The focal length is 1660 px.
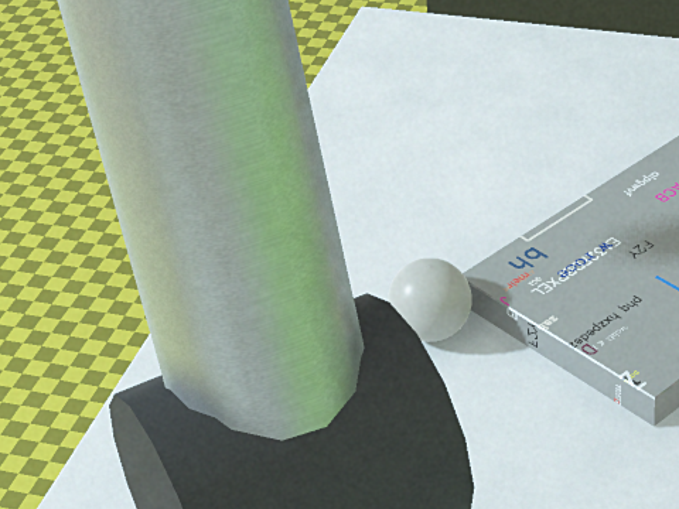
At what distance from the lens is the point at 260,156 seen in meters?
0.53

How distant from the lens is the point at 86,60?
529 mm

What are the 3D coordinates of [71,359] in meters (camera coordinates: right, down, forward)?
(-0.337, 0.132, 2.118)

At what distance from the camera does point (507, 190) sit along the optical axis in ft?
3.45

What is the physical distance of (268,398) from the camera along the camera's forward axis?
0.57 m

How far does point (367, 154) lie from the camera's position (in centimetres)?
109.5

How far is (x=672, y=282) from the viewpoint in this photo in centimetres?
93.2

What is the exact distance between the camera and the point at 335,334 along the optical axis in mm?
573

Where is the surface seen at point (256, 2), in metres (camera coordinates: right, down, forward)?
(-0.026, -0.079, 0.521)

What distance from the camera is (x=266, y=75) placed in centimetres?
52.9
